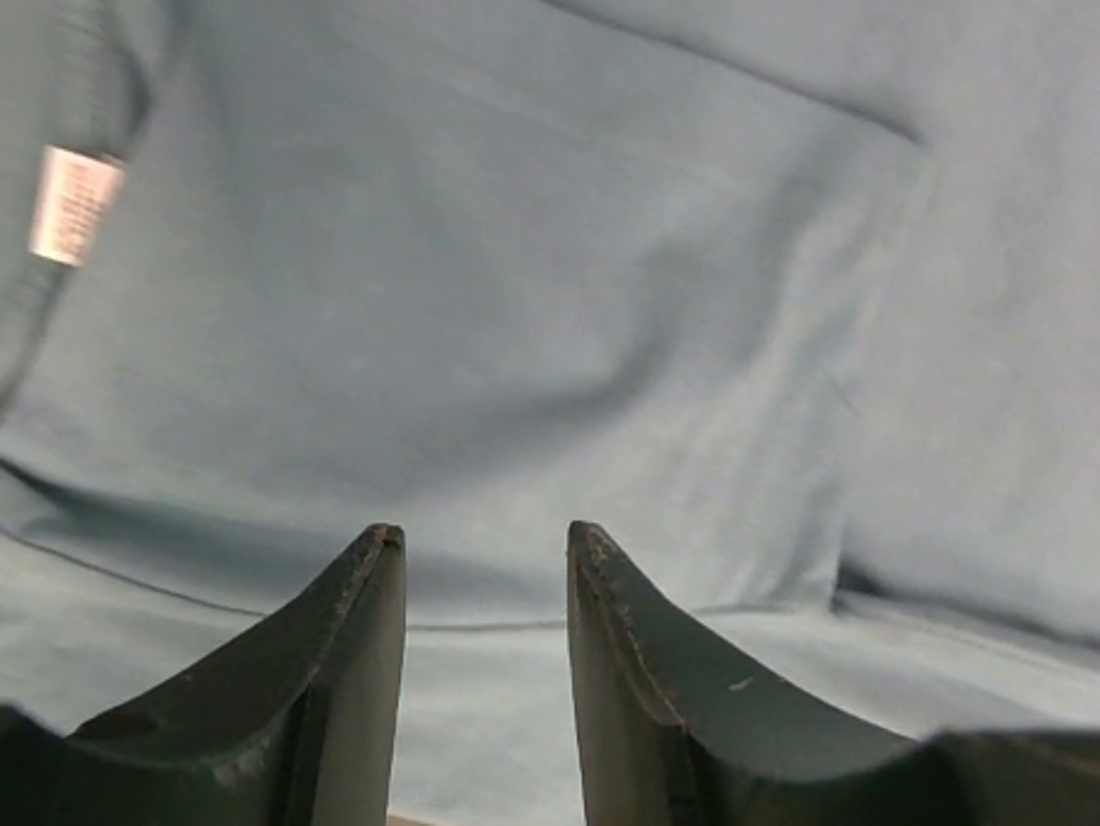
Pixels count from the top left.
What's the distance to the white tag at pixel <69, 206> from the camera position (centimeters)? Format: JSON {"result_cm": 22}
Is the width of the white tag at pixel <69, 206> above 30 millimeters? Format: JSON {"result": false}
